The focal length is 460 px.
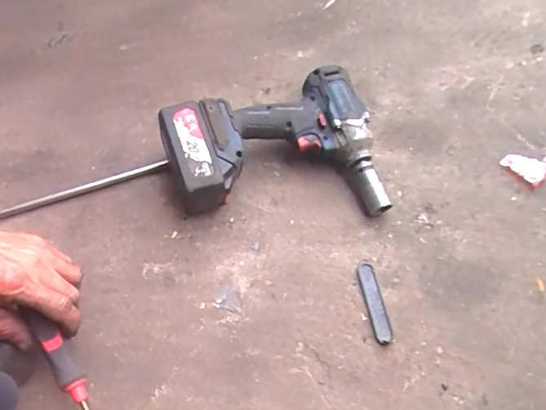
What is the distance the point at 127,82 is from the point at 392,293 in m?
0.46

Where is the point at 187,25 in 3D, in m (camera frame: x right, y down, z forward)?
(-0.140, -0.292, 0.753)

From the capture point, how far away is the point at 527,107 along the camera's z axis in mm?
613

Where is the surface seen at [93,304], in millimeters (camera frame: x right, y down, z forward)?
(-195, 108, 501)

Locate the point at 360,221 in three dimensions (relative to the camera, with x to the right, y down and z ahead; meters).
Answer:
(0.107, 0.021, 0.568)

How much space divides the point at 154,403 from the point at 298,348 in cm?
15.4

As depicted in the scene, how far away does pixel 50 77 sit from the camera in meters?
0.65

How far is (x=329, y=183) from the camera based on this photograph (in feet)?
1.91

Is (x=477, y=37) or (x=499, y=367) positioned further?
(x=477, y=37)

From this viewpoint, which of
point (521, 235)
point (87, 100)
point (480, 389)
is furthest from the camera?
point (87, 100)

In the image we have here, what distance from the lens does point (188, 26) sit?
0.75 m

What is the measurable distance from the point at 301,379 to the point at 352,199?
22.3 centimetres

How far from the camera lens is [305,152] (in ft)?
1.89

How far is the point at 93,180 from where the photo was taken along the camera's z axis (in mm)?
571

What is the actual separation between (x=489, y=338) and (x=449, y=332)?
0.04 metres

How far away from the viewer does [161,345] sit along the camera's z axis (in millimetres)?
482

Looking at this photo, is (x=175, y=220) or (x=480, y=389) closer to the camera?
(x=480, y=389)

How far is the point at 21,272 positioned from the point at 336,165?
0.36 metres

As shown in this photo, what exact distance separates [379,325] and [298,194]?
7.31 inches

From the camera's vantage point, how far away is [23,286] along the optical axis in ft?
1.29

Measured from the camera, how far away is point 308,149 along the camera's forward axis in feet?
1.88

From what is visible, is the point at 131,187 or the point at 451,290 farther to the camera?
the point at 131,187

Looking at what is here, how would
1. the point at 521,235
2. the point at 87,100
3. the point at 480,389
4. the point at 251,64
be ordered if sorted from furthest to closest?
the point at 251,64
the point at 87,100
the point at 521,235
the point at 480,389
